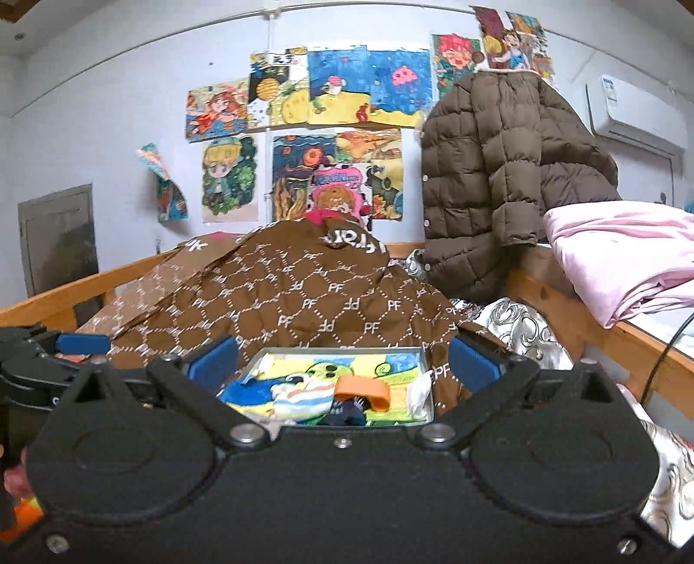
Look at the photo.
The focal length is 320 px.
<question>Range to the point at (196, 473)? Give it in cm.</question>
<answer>4.2 cm</answer>
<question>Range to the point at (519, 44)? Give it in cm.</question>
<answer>109.1 cm</answer>
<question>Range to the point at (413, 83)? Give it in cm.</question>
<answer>113.9 cm</answer>
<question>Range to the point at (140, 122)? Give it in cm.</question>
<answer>116.8 cm</answer>
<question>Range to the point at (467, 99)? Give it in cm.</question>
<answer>77.7 cm</answer>
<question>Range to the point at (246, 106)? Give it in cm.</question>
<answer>115.7 cm</answer>
